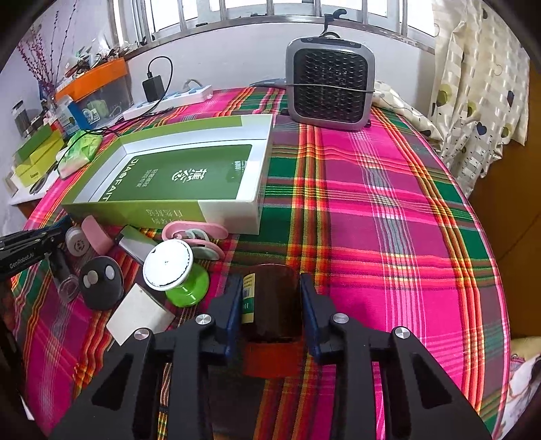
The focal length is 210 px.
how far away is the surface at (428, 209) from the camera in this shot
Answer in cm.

Estimated at 15.9 cm.

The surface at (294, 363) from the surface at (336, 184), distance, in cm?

15.3 cm

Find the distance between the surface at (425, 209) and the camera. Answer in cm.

About 16.0 cm from the camera.

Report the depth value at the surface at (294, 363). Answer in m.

The camera is 0.083 m from the surface at (294, 363).

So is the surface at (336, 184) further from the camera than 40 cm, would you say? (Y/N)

N

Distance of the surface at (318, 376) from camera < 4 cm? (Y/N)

N

